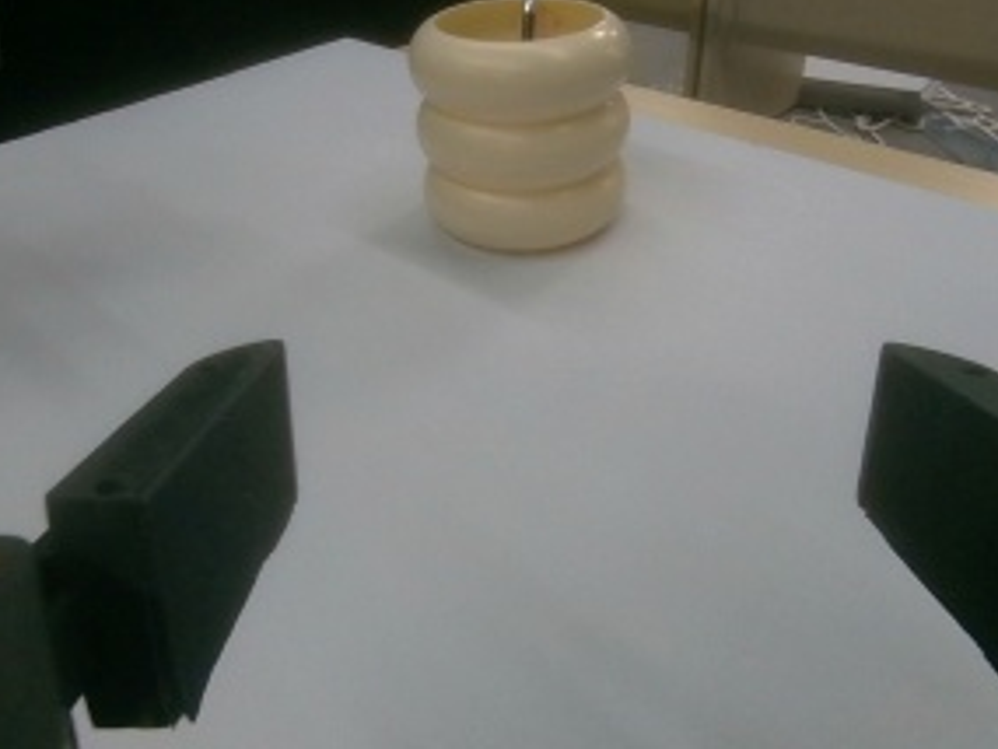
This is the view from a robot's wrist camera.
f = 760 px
Prompt: How far should the jaws open to grab the cup near [527, 117] (centimetres)?
Response: 10 centimetres

Prompt: In this picture, how far from the camera is the cup near [527, 117] (centimetres)?
Response: 33 centimetres

